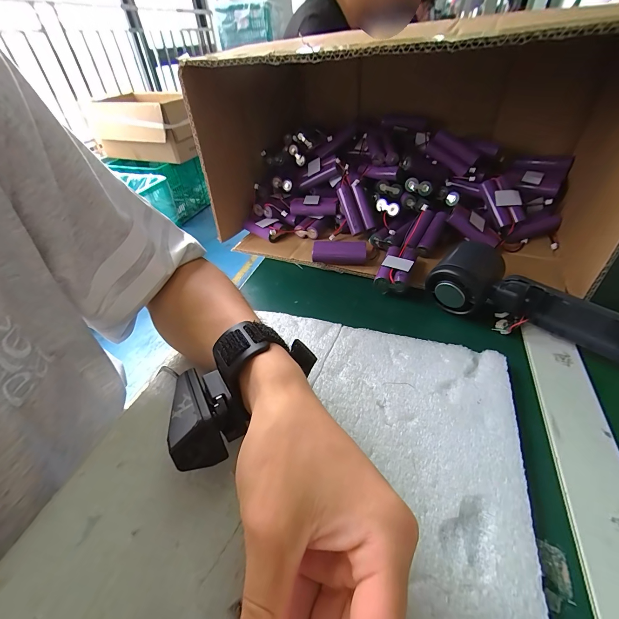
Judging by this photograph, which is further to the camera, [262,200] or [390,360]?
[262,200]

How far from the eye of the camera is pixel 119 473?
20.5cm

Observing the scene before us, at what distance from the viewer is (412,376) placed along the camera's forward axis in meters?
0.249

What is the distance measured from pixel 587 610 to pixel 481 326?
0.203 m

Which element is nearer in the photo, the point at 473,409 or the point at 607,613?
the point at 607,613

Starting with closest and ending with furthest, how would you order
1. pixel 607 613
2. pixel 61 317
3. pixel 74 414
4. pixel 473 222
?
pixel 607 613, pixel 61 317, pixel 74 414, pixel 473 222

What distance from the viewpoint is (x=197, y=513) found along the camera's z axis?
7.36 inches

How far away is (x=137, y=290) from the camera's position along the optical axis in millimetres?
250

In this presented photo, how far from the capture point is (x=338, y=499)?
4.75 inches

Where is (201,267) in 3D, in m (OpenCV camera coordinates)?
(-0.101, -0.039, 0.289)

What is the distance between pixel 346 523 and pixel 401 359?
165 mm

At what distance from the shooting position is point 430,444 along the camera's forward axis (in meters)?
0.209

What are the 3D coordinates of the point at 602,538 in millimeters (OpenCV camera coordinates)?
(165, 129, 174)

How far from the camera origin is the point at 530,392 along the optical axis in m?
0.243

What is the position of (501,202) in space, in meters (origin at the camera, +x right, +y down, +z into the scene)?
(0.250, -0.139, 0.401)

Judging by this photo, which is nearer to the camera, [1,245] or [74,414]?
[1,245]

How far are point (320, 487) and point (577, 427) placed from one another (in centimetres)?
21.0

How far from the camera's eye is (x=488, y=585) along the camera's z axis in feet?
0.504

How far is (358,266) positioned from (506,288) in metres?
0.158

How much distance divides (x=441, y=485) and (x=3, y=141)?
307 mm

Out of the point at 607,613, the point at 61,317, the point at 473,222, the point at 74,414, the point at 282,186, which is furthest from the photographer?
the point at 282,186

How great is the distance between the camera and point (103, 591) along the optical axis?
0.530 ft
